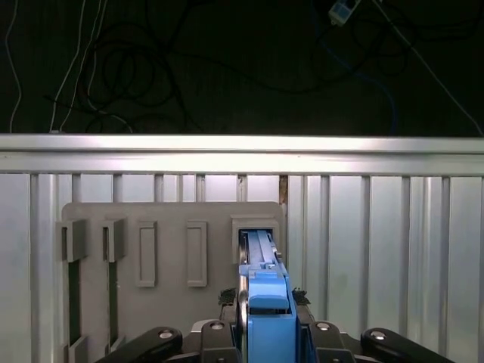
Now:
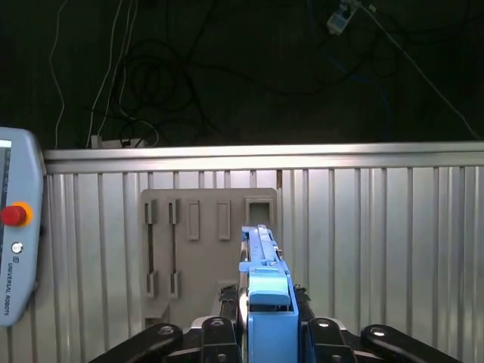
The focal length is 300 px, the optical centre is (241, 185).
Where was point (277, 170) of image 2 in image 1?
[280, 176]
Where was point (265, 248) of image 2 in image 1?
moved
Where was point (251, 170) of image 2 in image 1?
[239, 175]
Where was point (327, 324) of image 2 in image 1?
on the gripper
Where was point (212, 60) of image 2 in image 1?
[196, 49]
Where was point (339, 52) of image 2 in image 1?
[341, 45]
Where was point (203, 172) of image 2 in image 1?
[161, 175]
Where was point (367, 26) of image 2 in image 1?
[373, 18]
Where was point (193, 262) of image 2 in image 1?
[143, 321]
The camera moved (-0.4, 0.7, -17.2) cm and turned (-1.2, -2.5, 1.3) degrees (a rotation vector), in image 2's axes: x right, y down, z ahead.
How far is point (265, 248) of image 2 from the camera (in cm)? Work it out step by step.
Match in image 1: it moved, so can't triangulate
Depth by eye ≈ 18.7 cm
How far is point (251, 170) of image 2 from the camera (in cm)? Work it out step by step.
Match in image 1: (239, 175)
Lens distortion: small
With the camera's turn undone = (239, 175) rotated by (1.2, 2.5, -1.3) degrees = (252, 169)
Disparity in x = 252 - 251 = 1 px, too small to triangulate
Depth by eye ≈ 46.0 cm
